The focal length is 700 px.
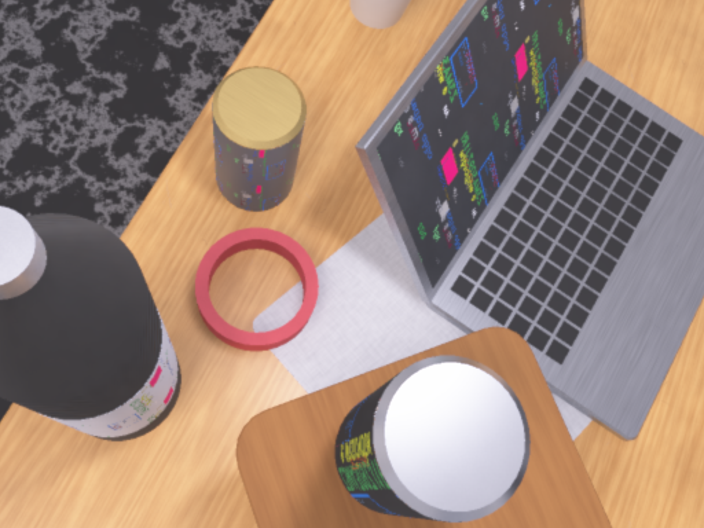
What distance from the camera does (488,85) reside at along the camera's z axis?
1.772ft

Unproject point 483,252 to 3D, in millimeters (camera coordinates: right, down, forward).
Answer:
(112, -10, 602)

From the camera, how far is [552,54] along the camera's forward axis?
2.016ft

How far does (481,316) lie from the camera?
58.5 centimetres

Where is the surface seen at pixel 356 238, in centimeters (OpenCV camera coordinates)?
(0.4, -2.2, 60.2)

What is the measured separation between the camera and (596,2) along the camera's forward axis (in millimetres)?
726

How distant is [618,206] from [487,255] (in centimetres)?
13.7

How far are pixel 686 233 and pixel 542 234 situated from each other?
0.460 ft

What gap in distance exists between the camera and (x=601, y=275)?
613 millimetres

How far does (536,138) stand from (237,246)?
0.962 feet

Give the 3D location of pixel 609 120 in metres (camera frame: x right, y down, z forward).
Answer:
(0.244, -0.136, 0.666)

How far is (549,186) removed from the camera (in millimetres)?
633

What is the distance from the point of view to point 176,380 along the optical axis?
50.2 cm

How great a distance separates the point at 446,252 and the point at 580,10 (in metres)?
0.262

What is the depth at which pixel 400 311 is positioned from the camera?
1.927 ft

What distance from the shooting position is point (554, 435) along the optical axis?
0.414 m

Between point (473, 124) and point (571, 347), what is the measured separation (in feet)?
0.670
